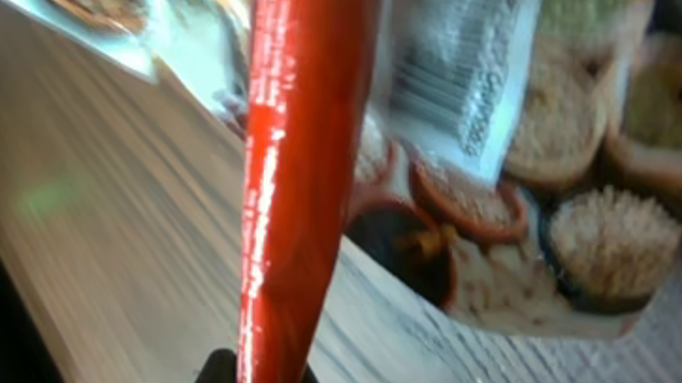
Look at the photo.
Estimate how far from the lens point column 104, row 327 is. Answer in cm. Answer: roughly 23.8 centimeters
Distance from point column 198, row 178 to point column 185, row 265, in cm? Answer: roughly 3.2 centimeters
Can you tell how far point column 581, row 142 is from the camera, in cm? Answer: roughly 8.6 centimeters
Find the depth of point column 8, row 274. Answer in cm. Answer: roughly 29.0 centimeters
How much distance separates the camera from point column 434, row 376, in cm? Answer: roughly 14.3 centimeters
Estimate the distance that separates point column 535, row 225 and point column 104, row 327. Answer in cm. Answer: roughly 19.8 centimeters
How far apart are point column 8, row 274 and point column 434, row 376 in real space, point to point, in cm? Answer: roughly 23.8 centimeters
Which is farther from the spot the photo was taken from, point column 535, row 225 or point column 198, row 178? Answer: point column 198, row 178
